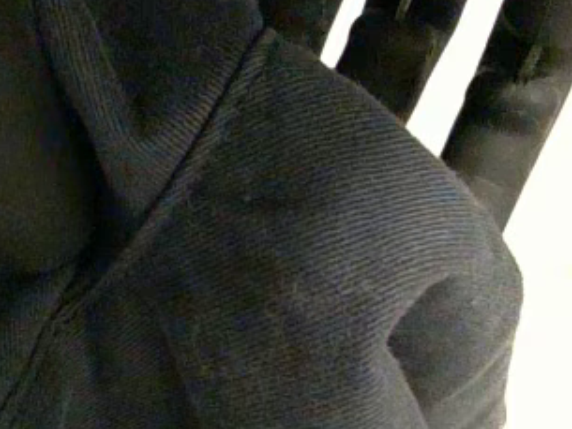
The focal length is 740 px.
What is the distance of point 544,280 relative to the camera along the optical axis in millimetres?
569

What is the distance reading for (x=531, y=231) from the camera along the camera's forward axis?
1.898 feet

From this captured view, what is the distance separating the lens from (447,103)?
621 millimetres

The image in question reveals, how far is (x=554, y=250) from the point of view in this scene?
0.569m
